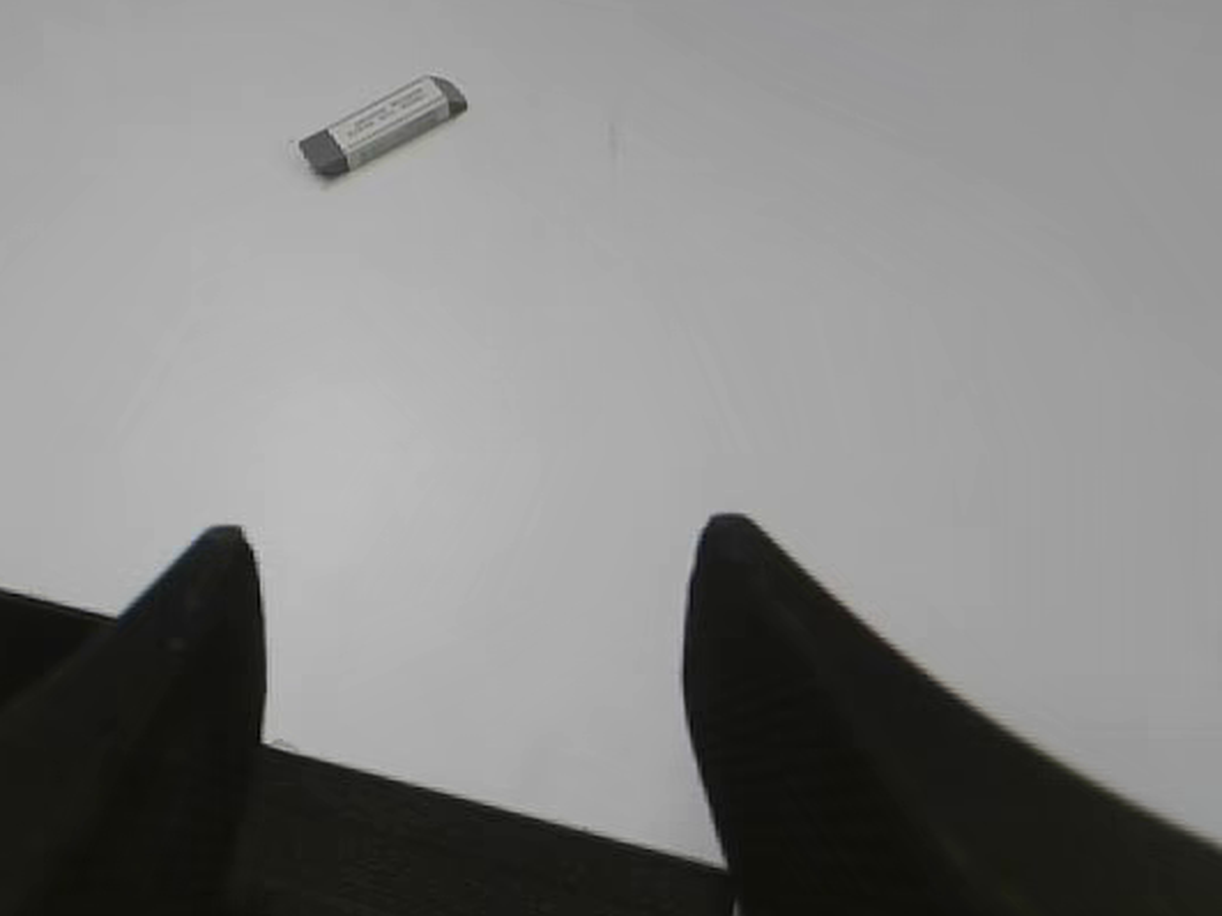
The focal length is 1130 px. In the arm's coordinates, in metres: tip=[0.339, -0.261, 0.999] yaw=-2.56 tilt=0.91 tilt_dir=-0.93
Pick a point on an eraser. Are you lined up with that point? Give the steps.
Eraser: pixel (431, 100)
Going straight down, the gripper lands at: (531, 824)
Offset right in the image ~ -0.026 m
Offset up in the image ~ 0.246 m
Image right, in the arm's axes = (cos(yaw), sin(yaw)) = (cos(-2.56), sin(-2.56)) = (-0.836, -0.549)
Image up, in the arm's axes = (-sin(yaw), cos(yaw)) = (0.549, -0.836)
Move = offset right * image right + offset up * image up = -0.026 * (-0.836, -0.549) + 0.246 * (0.549, -0.836) = (0.157, -0.191) m
Target = tip + move = (0.339, -0.261) + (0.157, -0.191) = (0.496, -0.452) m
Length of the move = sqrt(0.157**2 + (-0.191)**2) = 0.247 m
Lined up (within 0.02 m)? 0.247 >= 0.02, so no
